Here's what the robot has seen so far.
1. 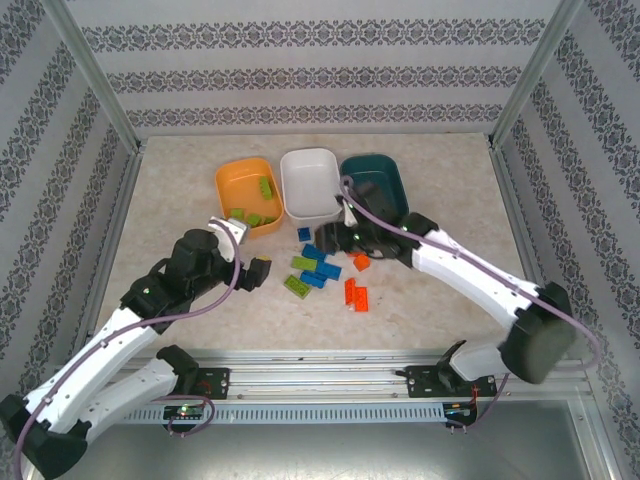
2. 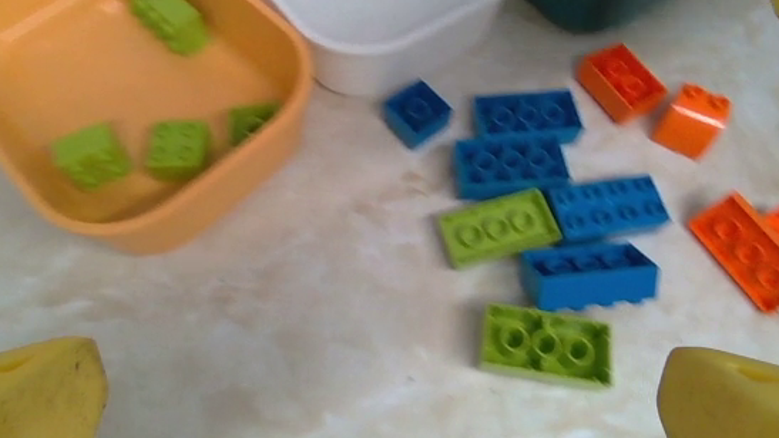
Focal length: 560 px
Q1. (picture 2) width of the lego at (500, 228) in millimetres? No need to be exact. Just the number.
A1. 35

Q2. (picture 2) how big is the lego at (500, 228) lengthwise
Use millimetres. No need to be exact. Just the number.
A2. 66

